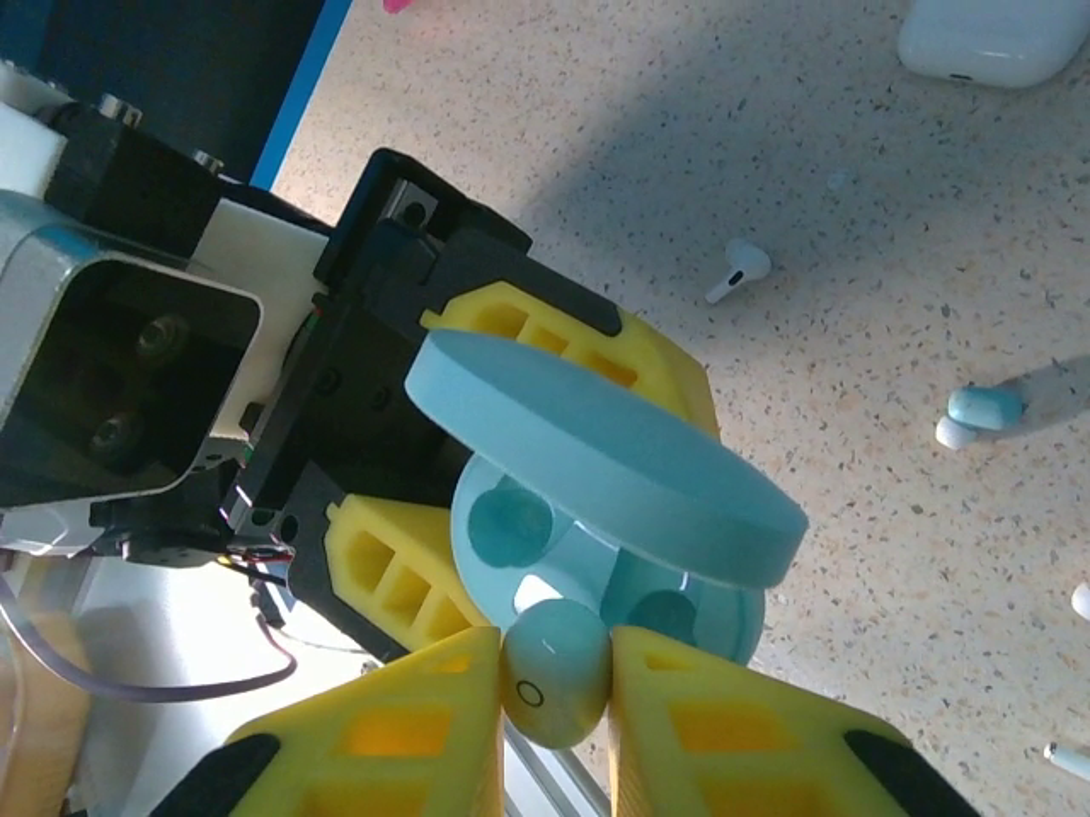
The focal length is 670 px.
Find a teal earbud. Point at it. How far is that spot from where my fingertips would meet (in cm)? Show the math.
Where the fingertips would meet: at (557, 662), depth ≈ 9.3 cm
Teal earbud: at (554, 678), depth ≈ 8.3 cm
Ahead = object depth − fingertip depth = 8.3 − 9.3 = -1.0 cm
Right of the fingertips ≈ -0.1 cm
Down from the fingertips ≈ -0.2 cm
Straight-line distance = √(ahead² + right² + down²) = √((-1.0)² + (-0.1)² + (-0.2)²) = 1.0 cm
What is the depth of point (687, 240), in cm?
31.9
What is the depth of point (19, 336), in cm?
8.9
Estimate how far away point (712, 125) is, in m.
0.318
